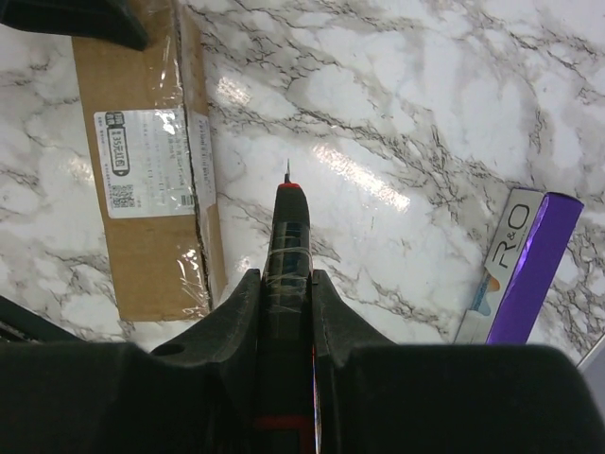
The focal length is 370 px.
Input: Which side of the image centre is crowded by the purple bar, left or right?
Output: right
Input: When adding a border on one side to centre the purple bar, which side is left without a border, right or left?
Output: left
